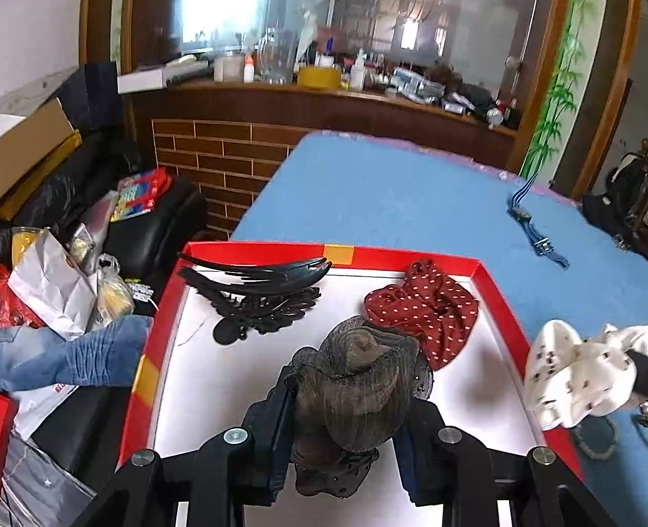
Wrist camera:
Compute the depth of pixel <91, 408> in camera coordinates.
Somewhere near 45.8 centimetres.

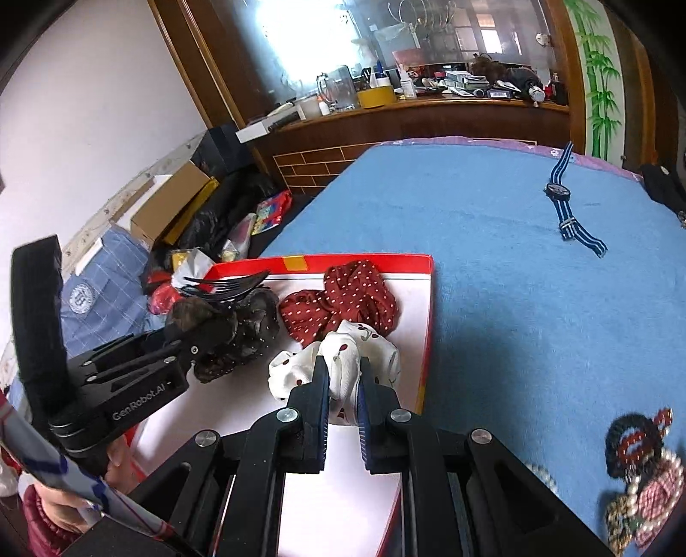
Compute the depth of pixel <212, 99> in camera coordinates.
Somewhere near 93.3 centimetres.

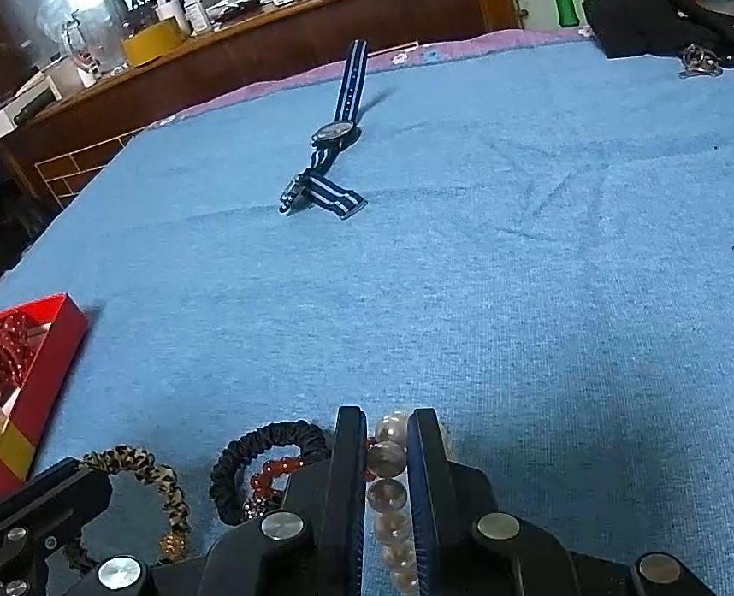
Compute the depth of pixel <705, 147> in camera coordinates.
Somewhere near 29.5 centimetres.

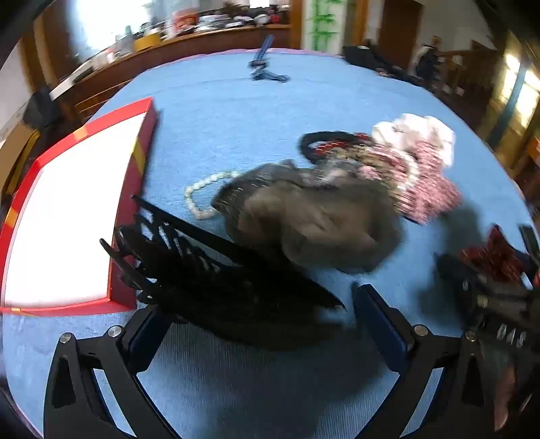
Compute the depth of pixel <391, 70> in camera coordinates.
Somewhere near 40.1 centimetres.

